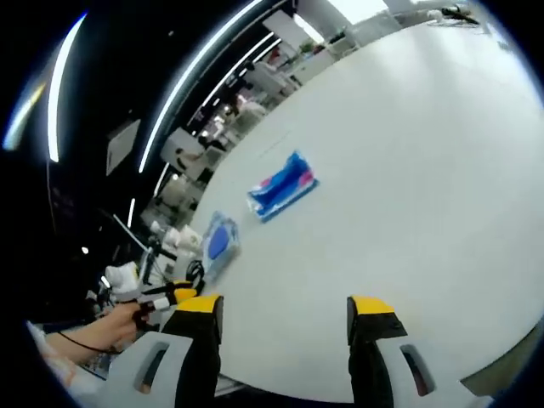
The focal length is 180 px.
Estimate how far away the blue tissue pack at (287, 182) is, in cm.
31.8
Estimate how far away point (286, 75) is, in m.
2.283
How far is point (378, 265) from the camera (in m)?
0.136
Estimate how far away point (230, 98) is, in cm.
214.1
